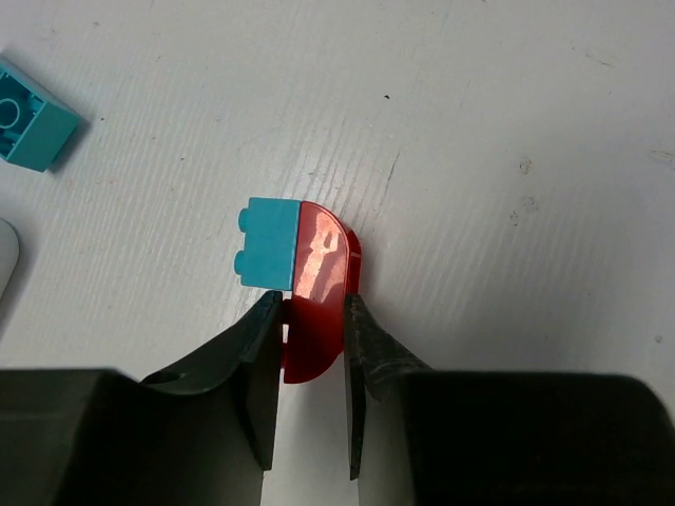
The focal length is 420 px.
Compute the real length of the small cyan brick near (269, 256). Tell me briefly. Roughly 3.1 cm at its longest.
Report the depth value at the small cyan brick near (269, 256). Answer in a sentence. The camera is 14.4 cm from the small cyan brick near (269, 256).
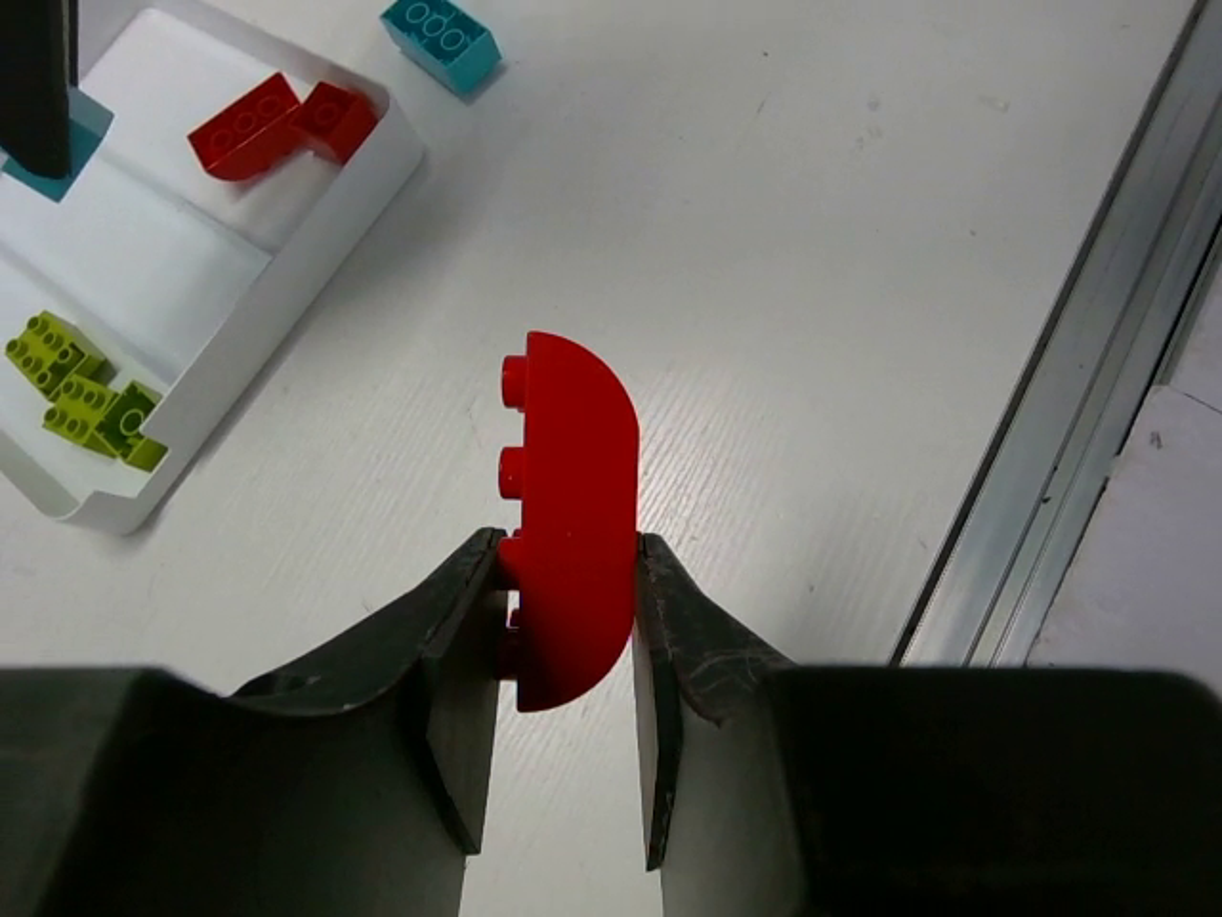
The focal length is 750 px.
Compute the real length of the red rounded brick near (569, 516). Tell me briefly. Roughly 6.2 cm at its longest.
Report the depth value at the metal rail near (1070, 440). Answer in a sentence. The camera is 29.0 cm from the metal rail near (1070, 440).
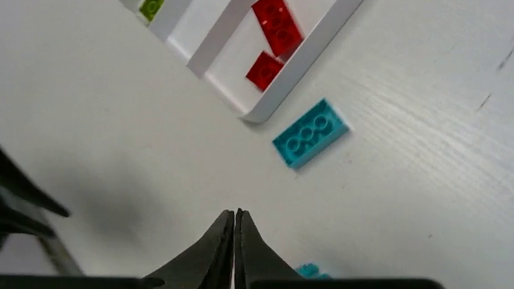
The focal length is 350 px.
Compute the real length of the cyan lego near (310, 134). Tell me briefly. Roughly 6.4 cm at its longest.
Report the depth value at the tray near (232, 23). Answer in a sentence. The camera is 38.1 cm from the tray near (232, 23).
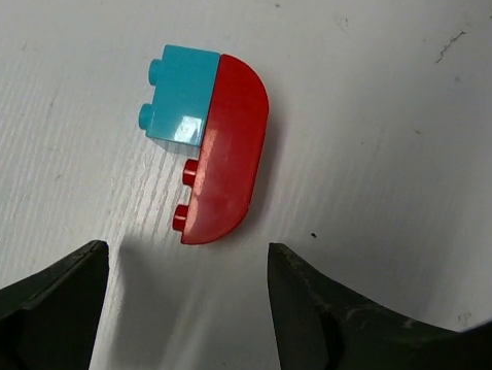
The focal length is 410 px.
Compute the real length of the cyan brick near (182, 100). Tell me briefly. Roughly 3.2 cm at its longest.
Report the depth value at the red rounded brick near (226, 152). Answer in a sentence. The camera is 13.1 cm from the red rounded brick near (226, 152).
